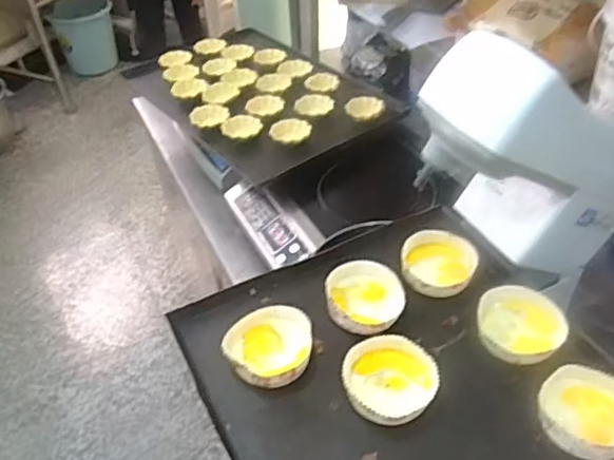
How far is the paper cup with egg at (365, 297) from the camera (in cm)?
70.0
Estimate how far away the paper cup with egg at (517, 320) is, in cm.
65.7
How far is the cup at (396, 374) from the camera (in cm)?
62.0
